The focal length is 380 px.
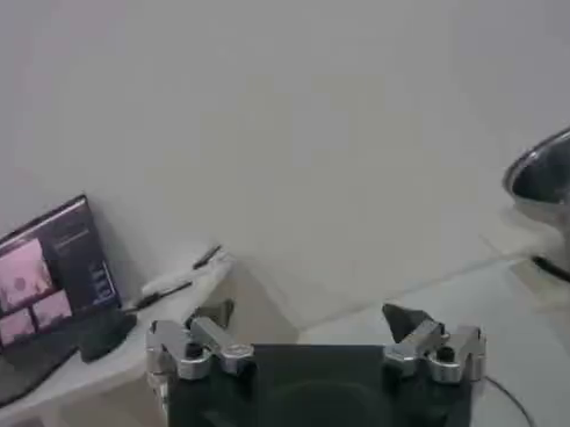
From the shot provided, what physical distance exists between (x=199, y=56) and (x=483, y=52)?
0.482 m

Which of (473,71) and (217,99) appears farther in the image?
(217,99)

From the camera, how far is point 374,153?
0.666 metres

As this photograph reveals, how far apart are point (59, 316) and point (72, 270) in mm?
111

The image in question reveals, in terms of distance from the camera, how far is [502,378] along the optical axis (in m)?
0.439

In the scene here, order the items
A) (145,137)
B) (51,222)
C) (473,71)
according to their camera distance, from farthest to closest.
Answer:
(51,222)
(145,137)
(473,71)

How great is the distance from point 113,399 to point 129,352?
0.395 m

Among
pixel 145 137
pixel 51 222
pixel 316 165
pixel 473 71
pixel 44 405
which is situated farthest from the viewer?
pixel 51 222

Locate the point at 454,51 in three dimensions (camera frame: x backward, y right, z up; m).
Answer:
(-0.596, 0.267, 0.254)

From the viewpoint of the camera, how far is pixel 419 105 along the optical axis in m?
0.628

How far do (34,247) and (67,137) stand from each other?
0.272 meters

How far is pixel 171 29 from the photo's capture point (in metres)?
0.710

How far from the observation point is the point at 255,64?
683 mm

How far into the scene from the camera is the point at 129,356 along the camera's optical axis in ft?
1.673

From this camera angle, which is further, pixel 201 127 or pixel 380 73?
pixel 201 127

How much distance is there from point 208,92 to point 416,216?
0.442 metres

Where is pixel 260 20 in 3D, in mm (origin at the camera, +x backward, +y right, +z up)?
(-663, -42, 333)

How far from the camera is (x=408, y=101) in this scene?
2.074ft

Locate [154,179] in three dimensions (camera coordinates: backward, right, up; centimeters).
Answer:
(-78.9, -26.5, 7.0)

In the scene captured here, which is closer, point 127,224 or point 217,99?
point 217,99

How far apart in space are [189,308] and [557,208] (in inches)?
19.53

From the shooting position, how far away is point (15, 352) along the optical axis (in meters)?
0.871

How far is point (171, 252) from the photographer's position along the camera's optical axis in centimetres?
81.8
